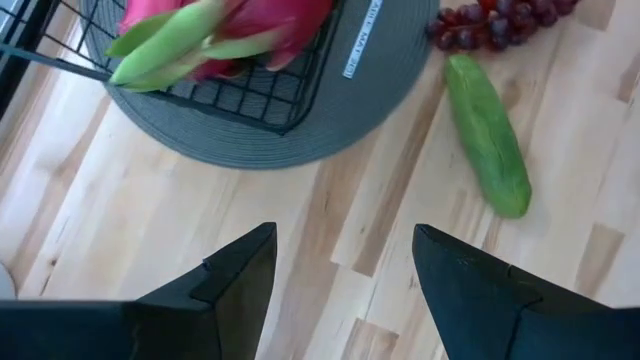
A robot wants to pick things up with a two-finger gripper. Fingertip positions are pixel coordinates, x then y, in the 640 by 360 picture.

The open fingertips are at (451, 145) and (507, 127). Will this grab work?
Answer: Yes

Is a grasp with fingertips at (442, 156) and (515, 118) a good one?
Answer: Yes

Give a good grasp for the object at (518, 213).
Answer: [[442, 150], [519, 131]]

